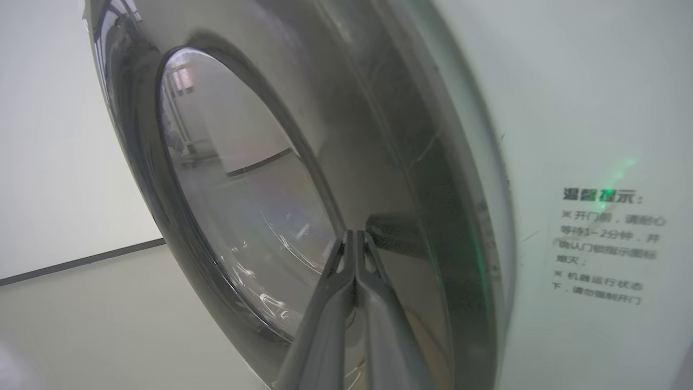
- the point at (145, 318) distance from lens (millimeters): 851
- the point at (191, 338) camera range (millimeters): 731
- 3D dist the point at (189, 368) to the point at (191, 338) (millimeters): 109
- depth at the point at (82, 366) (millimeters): 663
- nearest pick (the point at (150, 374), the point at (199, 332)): point at (150, 374)
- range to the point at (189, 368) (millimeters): 636
